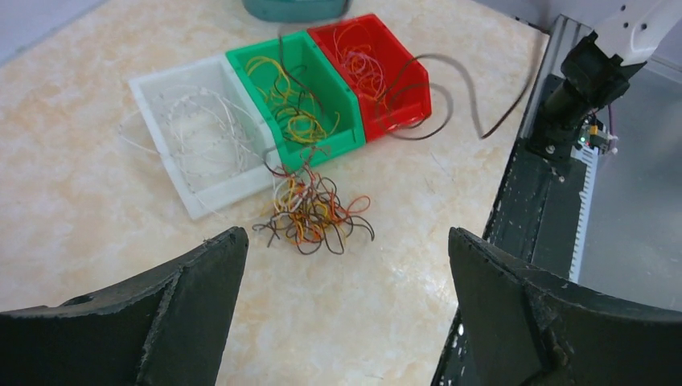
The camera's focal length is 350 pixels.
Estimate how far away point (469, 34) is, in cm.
67.3
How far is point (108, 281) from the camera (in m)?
0.38
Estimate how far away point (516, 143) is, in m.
0.56
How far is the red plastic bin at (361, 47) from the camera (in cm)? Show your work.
Actual size ≈ 18.2 cm
Opposite edges: (350, 19), (406, 125)
Apparent size = √((406 - 350)² + (125 - 19)²) = 120 px
Distance = focal length × actual size / apparent size = 350 × 18.2 / 120 = 53.1 cm
